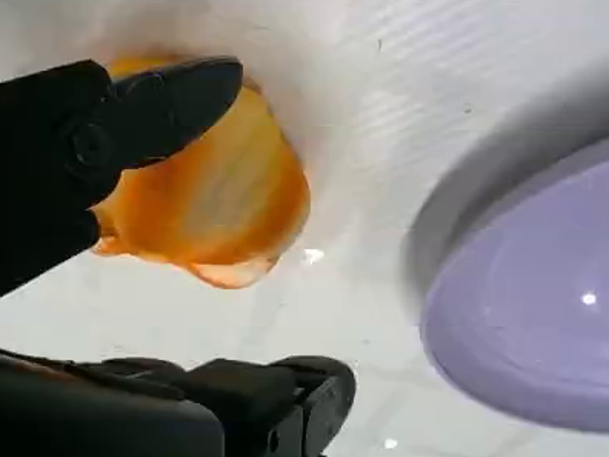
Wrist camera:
The distance from the camera to the plate @ x=575, y=305 is 262 millimetres.
The distance between the lens and the point at x=592, y=333 is 275 millimetres.
From the camera, the point at x=551, y=268 is more distant than the point at x=457, y=83 by 54 millimetres.
The plate @ x=575, y=305 and the point at x=363, y=413 sit about 157 millimetres from each other.
